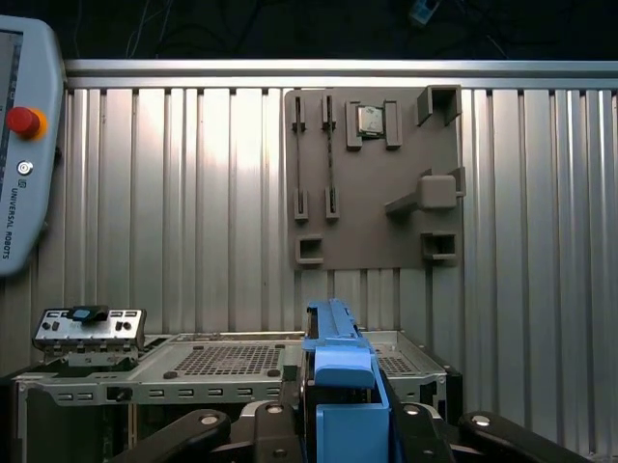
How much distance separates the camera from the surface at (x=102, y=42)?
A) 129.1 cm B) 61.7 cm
A
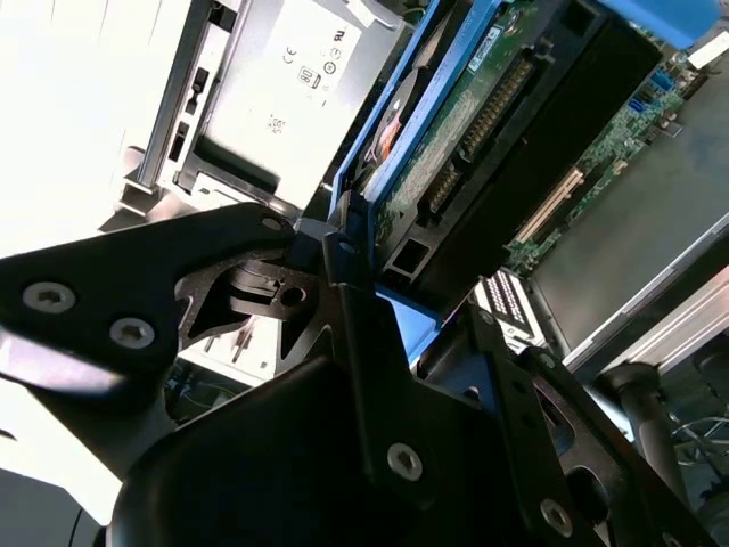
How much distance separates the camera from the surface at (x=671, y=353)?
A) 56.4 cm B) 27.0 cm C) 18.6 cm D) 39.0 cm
A
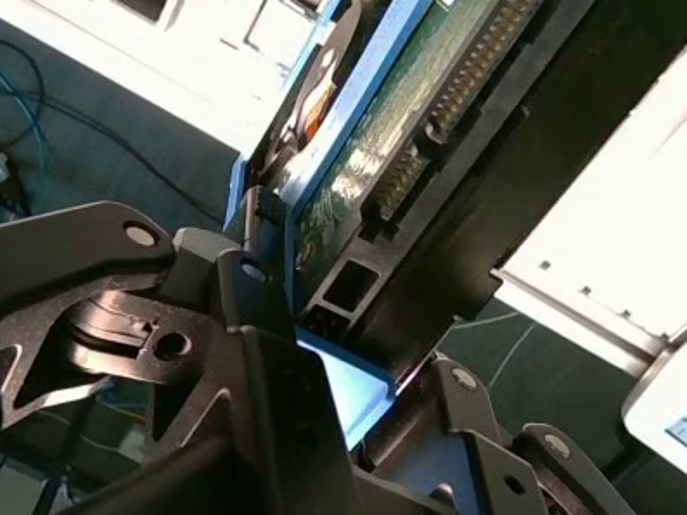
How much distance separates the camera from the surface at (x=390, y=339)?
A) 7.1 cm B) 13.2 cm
B
